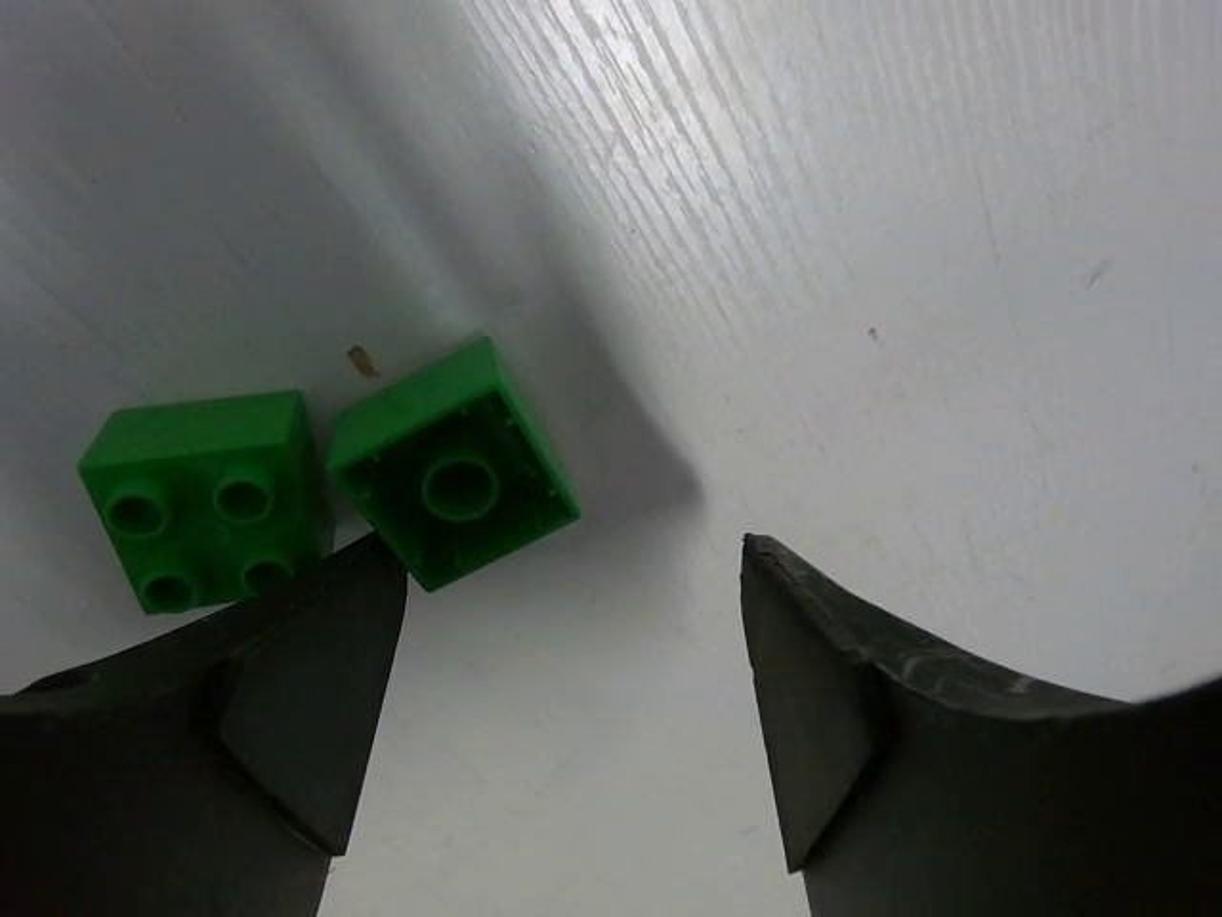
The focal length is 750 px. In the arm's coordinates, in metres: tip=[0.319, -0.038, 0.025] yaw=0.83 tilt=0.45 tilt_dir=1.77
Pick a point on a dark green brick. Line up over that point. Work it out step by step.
Dark green brick: pixel (443, 459)
Going straight down, the gripper lands at: (554, 512)
Error right in the image ≈ -0.023 m
Error up in the image ≈ 0.028 m
Image right, in the arm's axes = (cos(yaw), sin(yaw)) = (cos(0.83), sin(0.83)) = (0.675, 0.738)
Image up, in the arm's axes = (-sin(yaw), cos(yaw)) = (-0.738, 0.675)
Move = error right * image right + error up * image up = -0.023 * (0.675, 0.738) + 0.028 * (-0.738, 0.675) = (-0.036, 0.002) m
Target = tip + move = (0.319, -0.038) + (-0.036, 0.002) = (0.283, -0.036) m
Distance to move = sqrt((-0.036)^2 + 0.002^2) = 0.036 m
Lined up already (within 0.02 m)? 0.036 >= 0.02, so no
